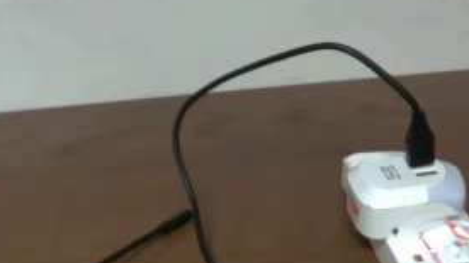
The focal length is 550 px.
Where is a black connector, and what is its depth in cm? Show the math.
Position in the image: (420, 136)
Endpoints: (419, 111), (419, 165)
Span in the image = 165 - 111 = 54 px
True span: about 3.5 cm
Depth = focal length * true span / span in the image = 550 * 3.5 / 54 = 35.6 cm
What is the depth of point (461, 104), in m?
0.551
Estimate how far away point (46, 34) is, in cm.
58.0
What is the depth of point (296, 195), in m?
0.437
